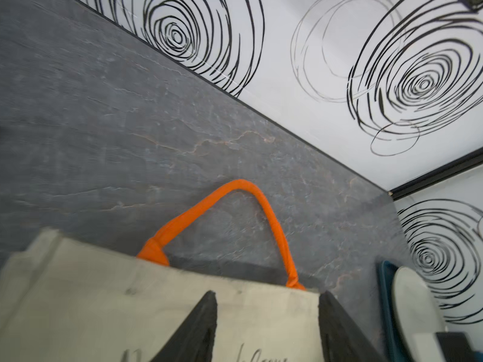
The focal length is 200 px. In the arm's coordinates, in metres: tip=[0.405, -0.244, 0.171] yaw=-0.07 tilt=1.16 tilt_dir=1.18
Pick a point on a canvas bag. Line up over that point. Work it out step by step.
Canvas bag: at (111, 298)
Going straight down, the gripper lands at: (178, 312)
Error right in the image ≈ -0.058 m
Error up in the image ≈ 0.009 m
Image right, in the arm's axes = (cos(yaw), sin(yaw)) = (cos(-0.07), sin(-0.07)) = (0.998, -0.070)
Image up, in the arm's axes = (-sin(yaw), cos(yaw)) = (0.070, 0.998)
Move = error right * image right + error up * image up = -0.058 * (0.998, -0.070) + 0.009 * (0.070, 0.998) = (-0.057, 0.013) m
New position = tip + move = (0.405, -0.244) + (-0.057, 0.013) = (0.348, -0.231) m
Distance to move = sqrt((-0.057)^2 + 0.013^2) = 0.058 m
Lined up before the move (within 0.02 m)? 0.058 >= 0.02, so no
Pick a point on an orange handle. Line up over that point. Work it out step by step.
Orange handle: at (151, 253)
Going straight down, the gripper lands at: (178, 312)
Error right in the image ≈ -0.039 m
Error up in the image ≈ 0.045 m
Image right, in the arm's axes = (cos(yaw), sin(yaw)) = (cos(-0.07), sin(-0.07)) = (0.998, -0.070)
Image up, in the arm's axes = (-sin(yaw), cos(yaw)) = (0.070, 0.998)
Move = error right * image right + error up * image up = -0.039 * (0.998, -0.070) + 0.045 * (0.070, 0.998) = (-0.036, 0.048) m
New position = tip + move = (0.405, -0.244) + (-0.036, 0.048) = (0.369, -0.196) m
Distance to move = sqrt((-0.036)^2 + 0.048^2) = 0.060 m
Lined up before the move (within 0.02 m)? 0.060 >= 0.02, so no
